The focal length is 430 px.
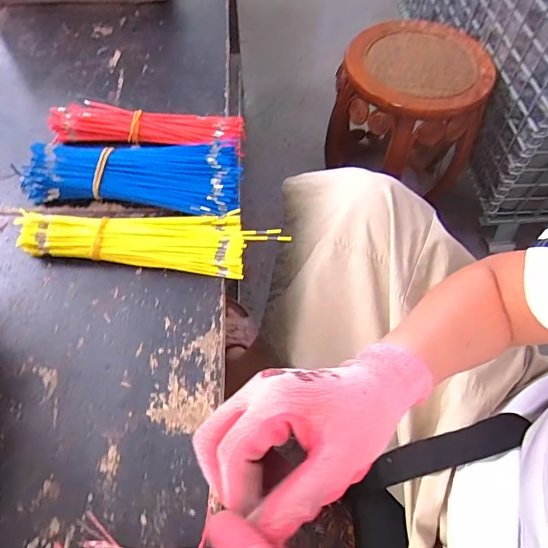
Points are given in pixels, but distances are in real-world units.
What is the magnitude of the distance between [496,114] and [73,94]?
86.7 cm

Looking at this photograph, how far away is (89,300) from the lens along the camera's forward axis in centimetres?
44.8

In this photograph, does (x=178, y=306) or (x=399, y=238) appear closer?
(x=178, y=306)

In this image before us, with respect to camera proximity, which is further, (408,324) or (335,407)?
(408,324)

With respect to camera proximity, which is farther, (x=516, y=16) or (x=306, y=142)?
(x=306, y=142)

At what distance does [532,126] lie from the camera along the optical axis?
2.768 ft

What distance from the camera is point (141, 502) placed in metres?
0.355

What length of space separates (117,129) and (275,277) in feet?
0.960

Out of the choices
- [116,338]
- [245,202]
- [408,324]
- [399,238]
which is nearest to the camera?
[408,324]

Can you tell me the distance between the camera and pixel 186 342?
423 millimetres

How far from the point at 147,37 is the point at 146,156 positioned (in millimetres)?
288

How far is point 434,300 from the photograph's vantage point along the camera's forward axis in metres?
0.366

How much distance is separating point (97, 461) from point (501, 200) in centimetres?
97.1

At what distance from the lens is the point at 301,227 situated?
603 mm

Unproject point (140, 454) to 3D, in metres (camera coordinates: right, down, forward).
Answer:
(-0.116, 0.156, 0.374)

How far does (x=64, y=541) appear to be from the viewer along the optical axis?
0.343 metres

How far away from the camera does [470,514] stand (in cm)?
40.1

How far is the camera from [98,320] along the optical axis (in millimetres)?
437

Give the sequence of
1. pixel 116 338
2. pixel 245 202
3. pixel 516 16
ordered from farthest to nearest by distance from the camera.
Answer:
1. pixel 245 202
2. pixel 516 16
3. pixel 116 338

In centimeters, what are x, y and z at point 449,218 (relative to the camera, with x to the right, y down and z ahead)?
(46.5, -14.7, 114.4)

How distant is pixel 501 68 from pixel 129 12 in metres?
0.758

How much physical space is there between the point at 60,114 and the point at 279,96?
972 mm

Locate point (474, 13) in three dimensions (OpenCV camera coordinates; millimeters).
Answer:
(467, -606, 1004)
